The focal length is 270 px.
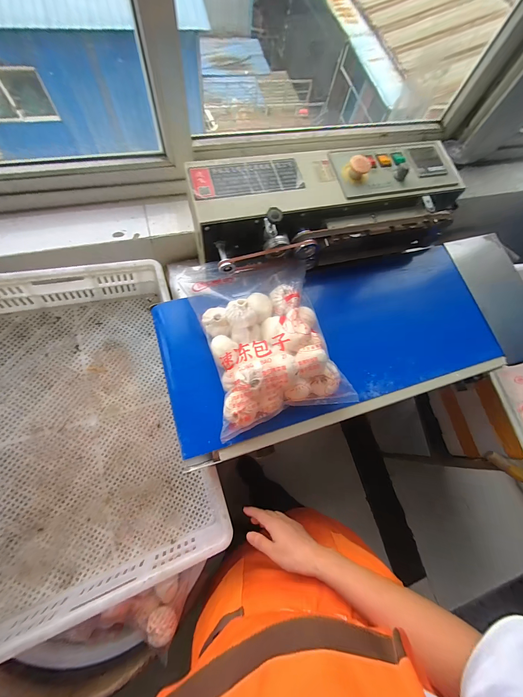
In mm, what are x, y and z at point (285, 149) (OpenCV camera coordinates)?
(60, -506, 688)

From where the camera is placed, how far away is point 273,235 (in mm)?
456

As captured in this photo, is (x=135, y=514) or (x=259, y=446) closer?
(x=259, y=446)

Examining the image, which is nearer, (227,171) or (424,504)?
(227,171)

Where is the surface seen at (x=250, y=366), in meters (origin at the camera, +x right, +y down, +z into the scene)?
(-0.016, 0.027, 0.393)

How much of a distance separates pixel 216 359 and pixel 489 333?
56.3cm

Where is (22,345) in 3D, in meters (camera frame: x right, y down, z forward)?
(-0.501, -0.005, 0.566)

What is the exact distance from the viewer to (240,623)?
268 mm

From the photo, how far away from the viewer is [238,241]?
0.504 meters

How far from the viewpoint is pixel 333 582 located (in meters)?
0.375

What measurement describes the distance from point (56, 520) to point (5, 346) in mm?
357

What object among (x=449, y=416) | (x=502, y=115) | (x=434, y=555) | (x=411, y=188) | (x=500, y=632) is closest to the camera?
(x=500, y=632)

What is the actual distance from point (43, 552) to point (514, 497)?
1926 mm

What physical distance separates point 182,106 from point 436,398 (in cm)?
110.3

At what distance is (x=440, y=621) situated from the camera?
310 mm

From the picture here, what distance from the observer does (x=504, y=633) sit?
0.770 ft

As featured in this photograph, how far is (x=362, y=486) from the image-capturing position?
49.25 inches

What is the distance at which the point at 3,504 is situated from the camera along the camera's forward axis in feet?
1.524

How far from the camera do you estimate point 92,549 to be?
0.481 meters

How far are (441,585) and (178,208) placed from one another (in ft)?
5.702

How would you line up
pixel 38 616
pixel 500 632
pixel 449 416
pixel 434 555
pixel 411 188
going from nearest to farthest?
1. pixel 500 632
2. pixel 38 616
3. pixel 411 188
4. pixel 449 416
5. pixel 434 555

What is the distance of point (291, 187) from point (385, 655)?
588 mm

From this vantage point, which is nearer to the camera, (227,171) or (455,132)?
(227,171)
